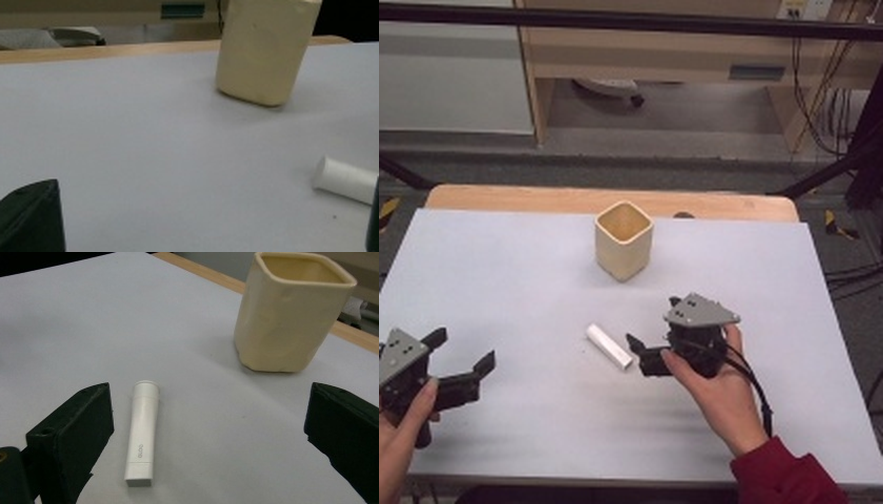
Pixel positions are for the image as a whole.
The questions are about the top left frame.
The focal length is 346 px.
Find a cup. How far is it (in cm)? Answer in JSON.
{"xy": [267, 38], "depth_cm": 32.2}
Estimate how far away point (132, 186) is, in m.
0.252
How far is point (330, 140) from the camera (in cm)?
33.2
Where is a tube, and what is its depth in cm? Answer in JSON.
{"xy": [346, 178], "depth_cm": 25.7}
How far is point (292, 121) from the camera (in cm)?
35.4
